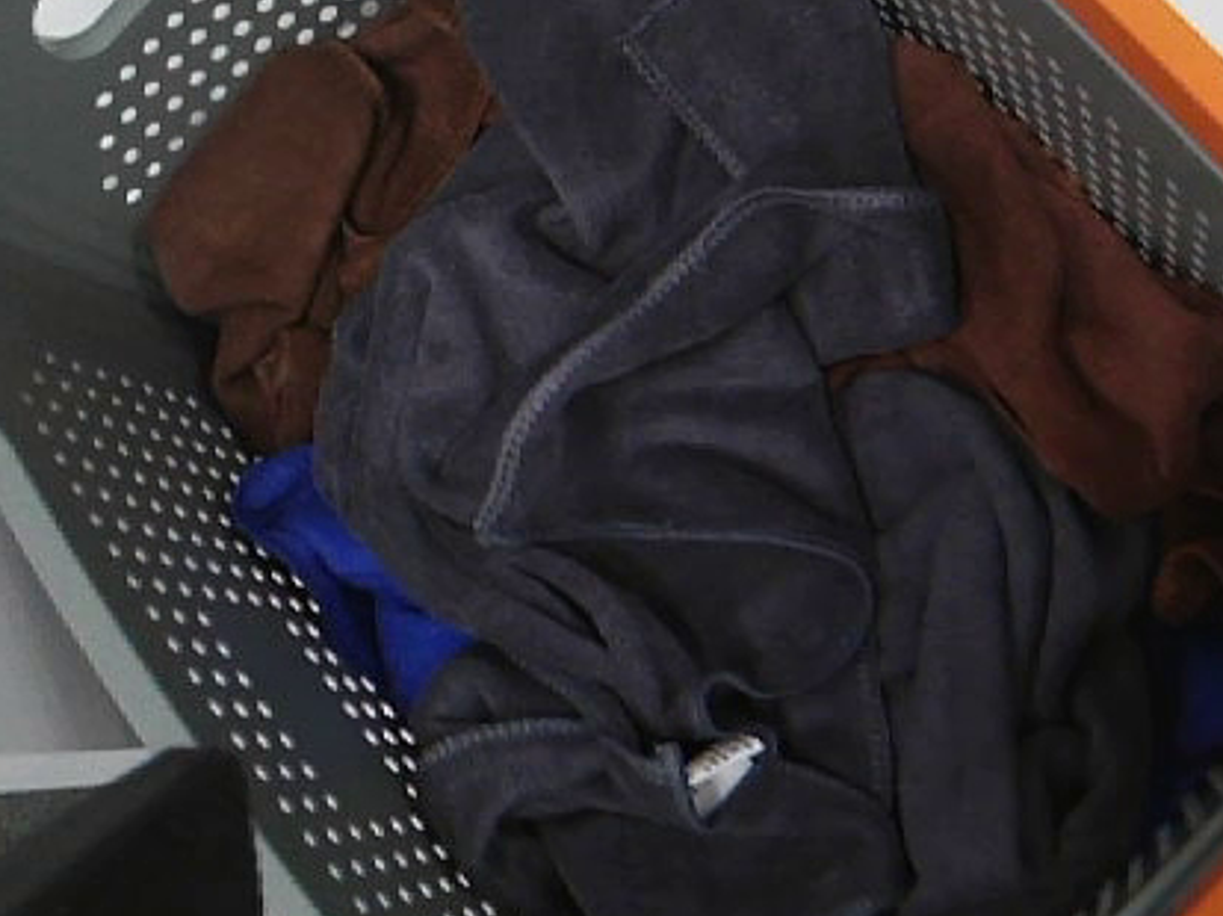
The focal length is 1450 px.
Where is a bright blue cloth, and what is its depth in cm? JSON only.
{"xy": [376, 624], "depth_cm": 44.3}
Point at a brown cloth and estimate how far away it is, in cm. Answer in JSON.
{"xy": [273, 226], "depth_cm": 46.0}
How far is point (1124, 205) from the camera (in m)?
0.377
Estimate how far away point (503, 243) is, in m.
0.426
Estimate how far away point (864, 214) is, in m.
0.389
